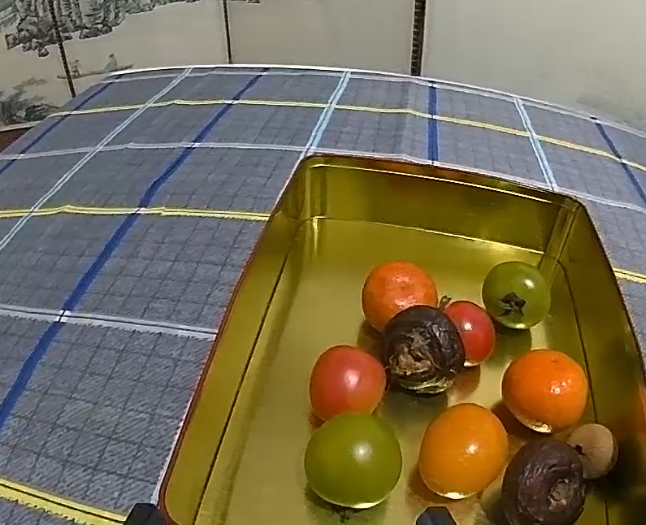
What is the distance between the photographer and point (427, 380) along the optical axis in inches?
8.23

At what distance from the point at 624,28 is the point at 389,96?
0.578 metres

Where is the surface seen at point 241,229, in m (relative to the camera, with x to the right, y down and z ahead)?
(-0.053, -0.022, 0.326)

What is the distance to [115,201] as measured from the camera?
1.189ft

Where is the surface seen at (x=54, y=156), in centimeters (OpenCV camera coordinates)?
(-25.8, -11.9, 44.0)

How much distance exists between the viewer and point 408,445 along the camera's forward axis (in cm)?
20.4

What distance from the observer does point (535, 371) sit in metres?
0.199

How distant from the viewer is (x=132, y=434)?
20.5 centimetres

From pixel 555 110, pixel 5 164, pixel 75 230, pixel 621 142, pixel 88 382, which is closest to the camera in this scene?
pixel 88 382

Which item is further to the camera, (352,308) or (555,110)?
(555,110)

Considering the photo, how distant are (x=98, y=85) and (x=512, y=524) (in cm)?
67.9

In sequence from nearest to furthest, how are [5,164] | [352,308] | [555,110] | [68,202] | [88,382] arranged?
[88,382] < [352,308] < [68,202] < [5,164] < [555,110]

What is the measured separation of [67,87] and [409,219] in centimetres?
132.6

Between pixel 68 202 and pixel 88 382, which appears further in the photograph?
pixel 68 202

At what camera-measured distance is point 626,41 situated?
736mm

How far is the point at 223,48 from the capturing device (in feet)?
3.734

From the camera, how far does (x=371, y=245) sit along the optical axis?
1.016 ft

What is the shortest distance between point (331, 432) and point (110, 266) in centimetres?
19.8

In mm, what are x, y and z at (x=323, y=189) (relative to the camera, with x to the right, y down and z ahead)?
(0, -46, 311)

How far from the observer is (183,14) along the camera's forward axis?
3.595 ft

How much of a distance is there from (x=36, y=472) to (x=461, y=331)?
208 millimetres

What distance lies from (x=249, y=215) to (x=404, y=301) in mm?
145
